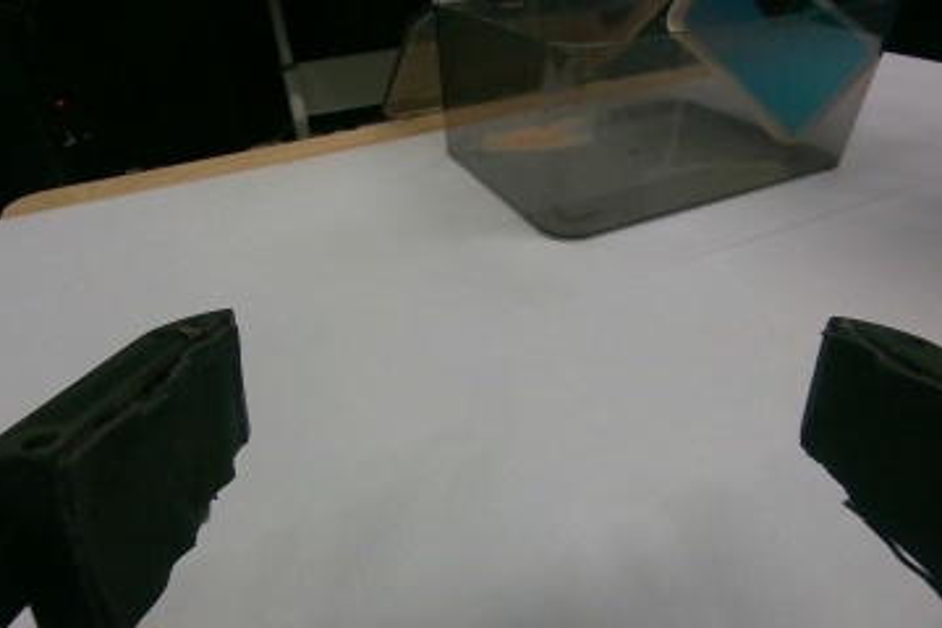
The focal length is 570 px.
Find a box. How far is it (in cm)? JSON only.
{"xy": [639, 108], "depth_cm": 27.0}
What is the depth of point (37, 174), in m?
1.110
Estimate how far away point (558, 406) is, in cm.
21.0
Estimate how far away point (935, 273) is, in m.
0.268
